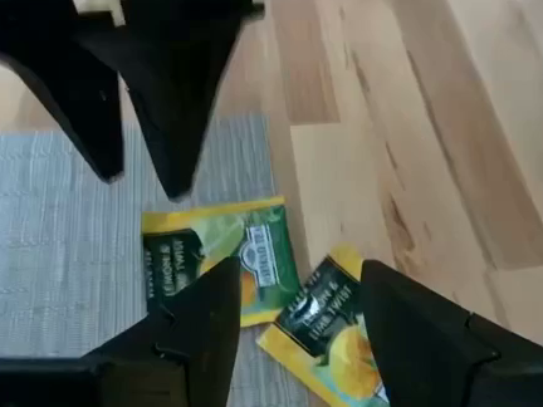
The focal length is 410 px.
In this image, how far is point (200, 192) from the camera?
0.737 feet

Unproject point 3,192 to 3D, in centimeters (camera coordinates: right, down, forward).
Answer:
(-14.6, -0.6, 22.0)

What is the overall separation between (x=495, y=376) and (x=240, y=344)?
0.149m

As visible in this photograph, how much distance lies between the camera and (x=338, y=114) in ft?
0.827

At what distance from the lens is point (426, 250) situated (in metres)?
0.214

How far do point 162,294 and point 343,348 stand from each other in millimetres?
91

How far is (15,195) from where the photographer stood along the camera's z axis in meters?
0.220

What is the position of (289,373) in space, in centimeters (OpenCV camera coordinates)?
(0.8, 7.8, 18.5)

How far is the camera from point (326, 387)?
0.182 m

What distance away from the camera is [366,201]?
226mm

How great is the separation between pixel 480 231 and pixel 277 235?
0.111m

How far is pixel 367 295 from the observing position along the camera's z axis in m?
0.100

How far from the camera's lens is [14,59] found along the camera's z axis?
0.495 ft

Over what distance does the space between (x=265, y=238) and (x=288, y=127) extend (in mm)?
73

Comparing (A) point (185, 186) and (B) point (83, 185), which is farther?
(B) point (83, 185)

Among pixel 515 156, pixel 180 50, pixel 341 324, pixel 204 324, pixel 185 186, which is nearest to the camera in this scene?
pixel 204 324

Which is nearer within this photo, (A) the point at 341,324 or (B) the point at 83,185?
(A) the point at 341,324

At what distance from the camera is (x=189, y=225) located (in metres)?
0.216

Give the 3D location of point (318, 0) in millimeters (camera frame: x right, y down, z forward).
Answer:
(34, -148, 297)

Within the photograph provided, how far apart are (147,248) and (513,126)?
230 millimetres

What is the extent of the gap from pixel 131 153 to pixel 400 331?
0.193 m

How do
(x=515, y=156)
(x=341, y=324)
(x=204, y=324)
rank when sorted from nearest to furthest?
(x=204, y=324) < (x=341, y=324) < (x=515, y=156)
